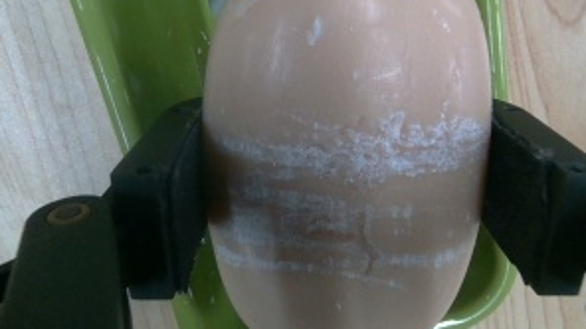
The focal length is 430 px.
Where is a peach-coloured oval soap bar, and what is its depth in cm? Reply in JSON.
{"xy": [347, 104], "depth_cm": 6.3}
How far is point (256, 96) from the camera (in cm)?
6.6
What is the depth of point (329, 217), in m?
0.068
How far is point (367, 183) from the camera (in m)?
0.065
